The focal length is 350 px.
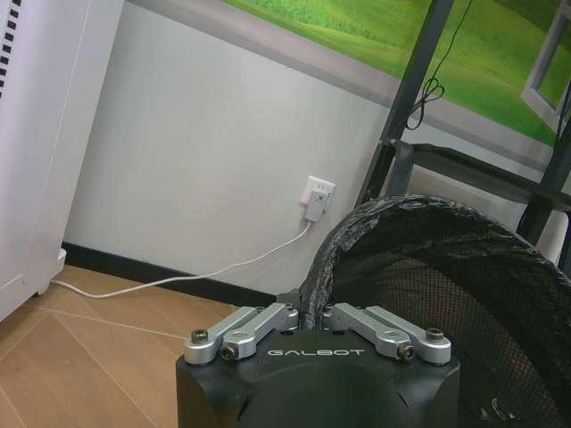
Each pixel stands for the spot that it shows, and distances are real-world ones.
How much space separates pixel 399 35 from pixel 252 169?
0.55m

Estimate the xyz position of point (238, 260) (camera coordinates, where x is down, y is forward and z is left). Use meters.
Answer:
(0.119, 1.023, 0.138)

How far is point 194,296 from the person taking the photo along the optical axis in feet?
3.31

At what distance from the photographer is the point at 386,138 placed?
2.910 ft

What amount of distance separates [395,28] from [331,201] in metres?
0.51

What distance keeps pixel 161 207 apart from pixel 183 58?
0.39 m

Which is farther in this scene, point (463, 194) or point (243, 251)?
point (463, 194)

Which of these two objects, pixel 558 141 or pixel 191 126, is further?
pixel 558 141

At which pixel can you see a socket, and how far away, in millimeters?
[318,194], 1000 millimeters

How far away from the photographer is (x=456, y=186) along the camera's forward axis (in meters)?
1.10

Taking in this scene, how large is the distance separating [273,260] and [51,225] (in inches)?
22.50

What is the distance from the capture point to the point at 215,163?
954 millimetres

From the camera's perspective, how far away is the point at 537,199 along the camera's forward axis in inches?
34.83

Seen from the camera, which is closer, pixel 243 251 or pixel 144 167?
pixel 144 167

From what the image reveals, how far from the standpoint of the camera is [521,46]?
104.0 cm

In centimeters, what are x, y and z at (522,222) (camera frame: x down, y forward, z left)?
(0.8, 104.8, -71.0)

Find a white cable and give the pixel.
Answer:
[178,276]

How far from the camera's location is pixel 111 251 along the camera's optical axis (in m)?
0.95

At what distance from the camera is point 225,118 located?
93.3 cm
